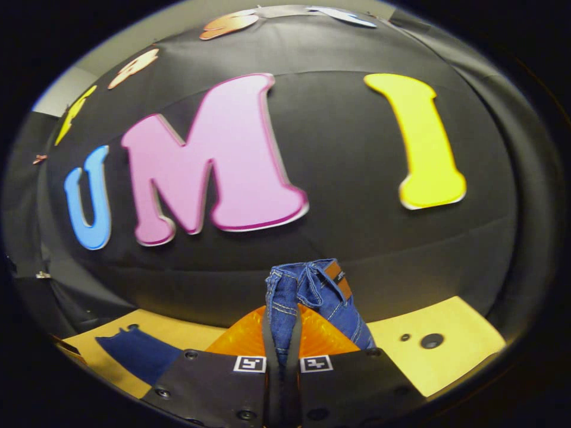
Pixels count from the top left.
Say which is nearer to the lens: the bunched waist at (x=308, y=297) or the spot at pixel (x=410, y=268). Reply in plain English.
Between the spot at pixel (x=410, y=268) and the bunched waist at (x=308, y=297), the nearer to the camera turns out to be the bunched waist at (x=308, y=297).

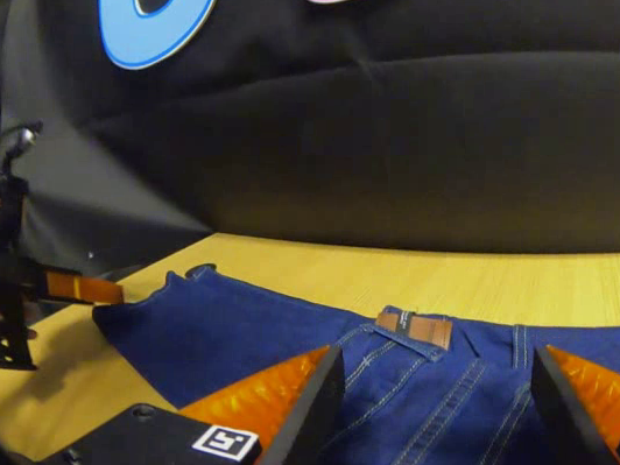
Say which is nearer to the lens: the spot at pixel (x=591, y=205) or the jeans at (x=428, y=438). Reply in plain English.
Between the jeans at (x=428, y=438) and the spot at pixel (x=591, y=205), the nearer to the camera turns out to be the jeans at (x=428, y=438).

